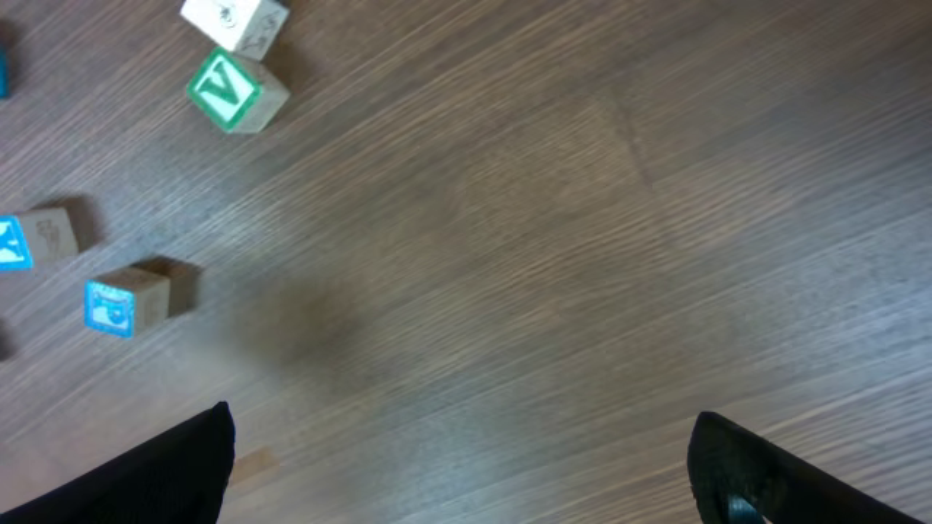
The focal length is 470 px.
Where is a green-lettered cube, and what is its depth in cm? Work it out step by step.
Position in the image: (235, 89)
Opposite edges: (211, 119), (261, 64)
Size in pixels = √((261 − 211)² + (119 − 64)²) = 74 px
True size ≈ 3.7 cm
Distance = focal length × true size ÷ size in pixels = 470 × 3.7 ÷ 74 = 23.5 cm
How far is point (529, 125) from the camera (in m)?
0.245
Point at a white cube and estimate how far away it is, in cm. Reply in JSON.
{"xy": [241, 22], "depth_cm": 21.5}
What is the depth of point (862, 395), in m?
0.266
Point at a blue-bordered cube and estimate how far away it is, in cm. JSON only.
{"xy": [127, 293], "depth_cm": 25.9}
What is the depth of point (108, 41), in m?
0.253
